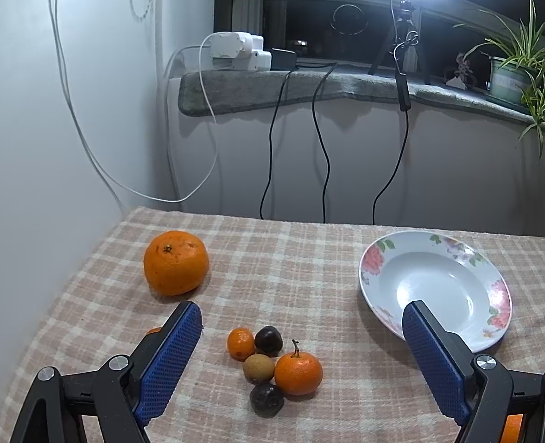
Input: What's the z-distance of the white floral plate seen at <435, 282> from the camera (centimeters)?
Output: Depth: 28.5 centimeters.
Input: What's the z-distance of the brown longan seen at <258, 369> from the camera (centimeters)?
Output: It's about 20.2 centimeters away.
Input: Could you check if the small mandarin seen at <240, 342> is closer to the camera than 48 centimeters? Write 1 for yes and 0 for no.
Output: 1
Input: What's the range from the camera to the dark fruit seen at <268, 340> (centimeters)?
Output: Depth: 22.7 centimeters.
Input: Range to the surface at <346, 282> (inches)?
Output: It's roughly 11.9 inches from the lens.
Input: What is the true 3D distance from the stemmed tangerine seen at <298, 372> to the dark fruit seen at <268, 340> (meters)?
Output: That's roughly 0.047 meters.
